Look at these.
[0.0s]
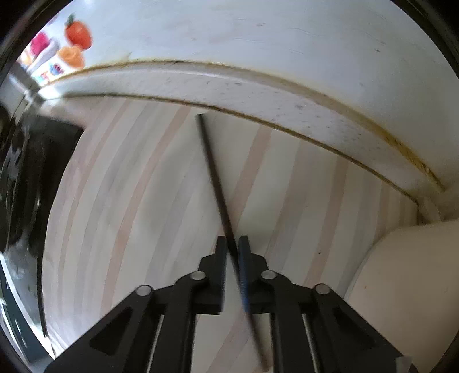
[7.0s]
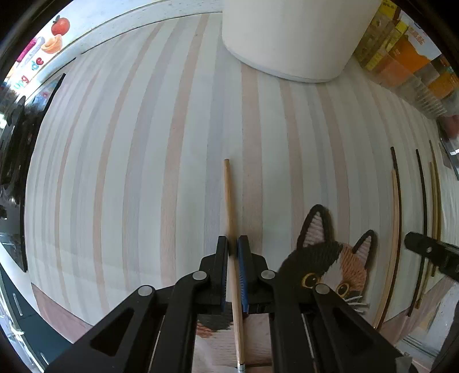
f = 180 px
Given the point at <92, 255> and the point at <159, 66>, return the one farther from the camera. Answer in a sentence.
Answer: The point at <159, 66>, it's more distant.
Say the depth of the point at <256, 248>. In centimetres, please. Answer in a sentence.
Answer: Its depth is about 13.2 centimetres.
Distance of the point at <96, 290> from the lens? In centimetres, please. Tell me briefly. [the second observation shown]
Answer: Looks like 12.0 centimetres.
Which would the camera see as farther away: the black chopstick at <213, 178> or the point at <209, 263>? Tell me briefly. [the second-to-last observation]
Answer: Probably the black chopstick at <213, 178>.
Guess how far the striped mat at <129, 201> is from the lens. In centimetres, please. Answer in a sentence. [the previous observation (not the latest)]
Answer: It's roughly 15.2 centimetres from the lens.
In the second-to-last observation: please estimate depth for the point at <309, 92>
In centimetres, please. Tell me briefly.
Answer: Depth: 12.8 centimetres.
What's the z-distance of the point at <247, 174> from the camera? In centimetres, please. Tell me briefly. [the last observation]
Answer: Close to 13.9 centimetres.
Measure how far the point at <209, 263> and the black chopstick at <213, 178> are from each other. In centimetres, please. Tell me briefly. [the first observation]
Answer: roughly 8.1 centimetres
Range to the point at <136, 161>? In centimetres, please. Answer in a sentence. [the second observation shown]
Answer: The camera is 13.9 centimetres from the point at <136, 161>.
